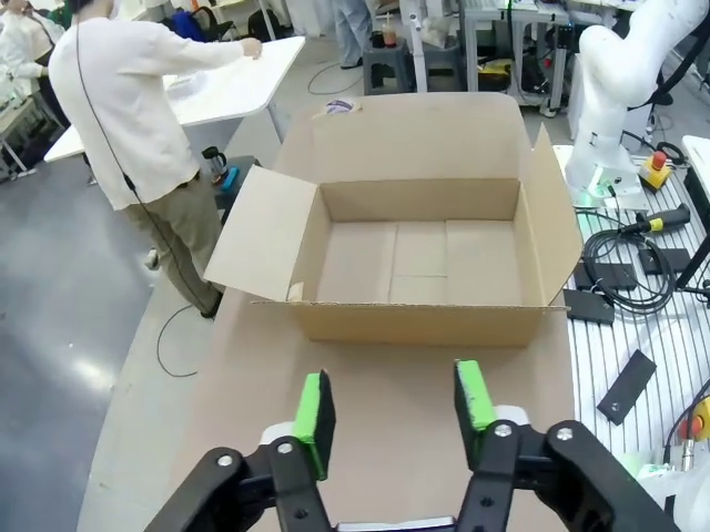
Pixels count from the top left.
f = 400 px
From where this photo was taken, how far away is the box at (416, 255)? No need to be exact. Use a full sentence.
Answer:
Relative to the camera, the box at (416, 255) sits at a depth of 2 ft.
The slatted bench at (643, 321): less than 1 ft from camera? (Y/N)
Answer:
N.
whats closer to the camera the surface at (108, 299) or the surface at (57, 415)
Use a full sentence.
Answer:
For the surface at (108, 299) versus the surface at (57, 415), closer to the camera is the surface at (57, 415).
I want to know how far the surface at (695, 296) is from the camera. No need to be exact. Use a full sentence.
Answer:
From the viewpoint of this photo, the surface at (695, 296) is 2 ft away.
